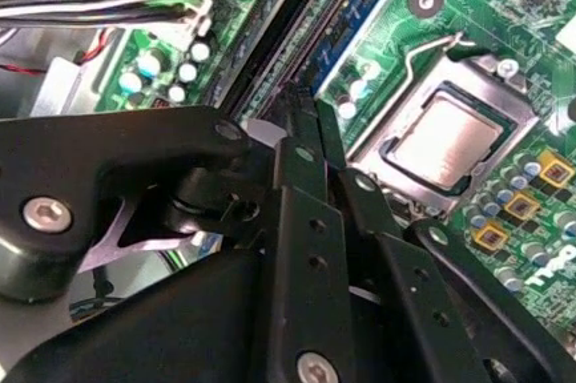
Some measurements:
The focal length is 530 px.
<question>For someone facing the lens head-on, which arm, left or right, would have to reach across their body to touch the processor socket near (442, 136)?</question>
<answer>right</answer>
<question>To reach the processor socket from the image centre, should the gripper move towards or away from the image's left edge?</question>
<answer>away from</answer>
